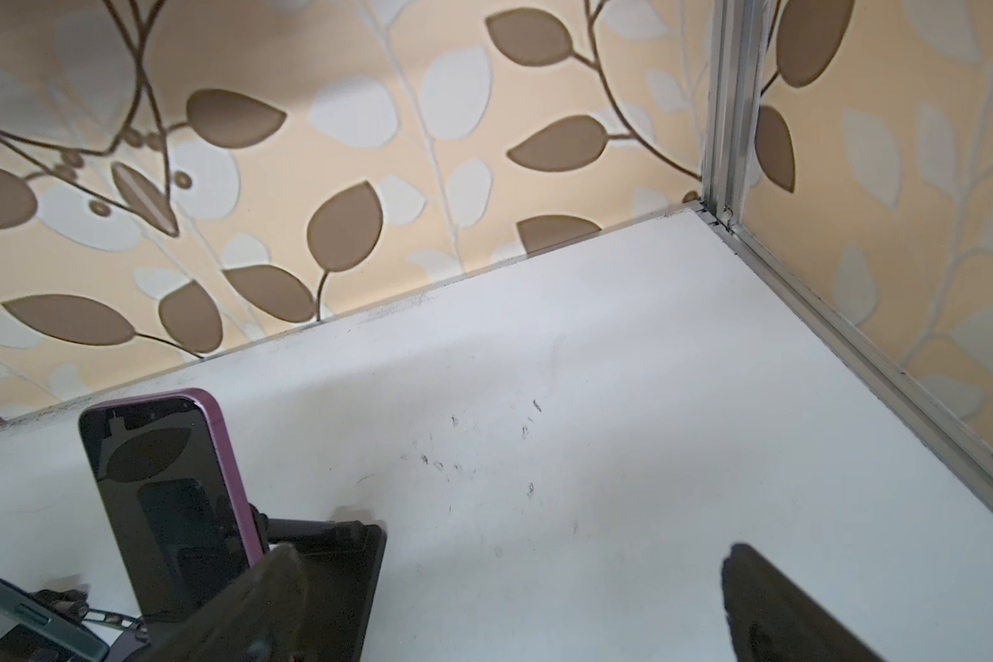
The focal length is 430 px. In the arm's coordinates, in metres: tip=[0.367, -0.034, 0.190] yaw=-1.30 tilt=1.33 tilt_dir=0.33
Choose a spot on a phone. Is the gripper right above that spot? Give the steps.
Phone: at (158, 448)
Where the gripper would land: below the image
Error right in the image ~ -0.164 m
Error up in the image ~ 0.070 m
Image right, in the arm's axes = (cos(yaw), sin(yaw)) = (cos(-1.30), sin(-1.30)) = (0.267, -0.964)
Image up, in the arm's axes = (-sin(yaw), cos(yaw)) = (0.964, 0.267)
Move = error right * image right + error up * image up = -0.164 * (0.267, -0.964) + 0.070 * (0.964, 0.267) = (0.024, 0.177) m
Target = tip + move = (0.367, -0.034) + (0.024, 0.177) = (0.391, 0.143) m
Distance to move = sqrt(0.024**2 + 0.177**2) = 0.179 m
Lined up (within 0.02 m)? 0.179 >= 0.02, so no
